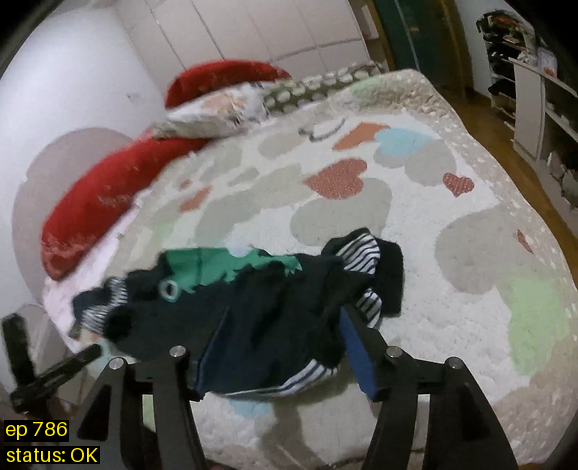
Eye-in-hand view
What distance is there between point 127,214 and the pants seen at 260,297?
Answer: About 77.9 cm, straight-line.
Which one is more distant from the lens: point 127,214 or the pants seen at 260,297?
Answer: Looks like point 127,214.
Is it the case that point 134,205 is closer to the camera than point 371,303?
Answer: No
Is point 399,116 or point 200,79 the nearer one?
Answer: Point 399,116 is nearer.
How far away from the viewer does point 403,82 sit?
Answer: Close to 31.6 cm.
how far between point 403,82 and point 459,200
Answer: I'd say 32.4 cm.
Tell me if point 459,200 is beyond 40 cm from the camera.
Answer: No
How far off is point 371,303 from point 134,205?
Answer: 83.9 cm
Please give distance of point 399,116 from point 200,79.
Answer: Straight line: 72.0 cm.
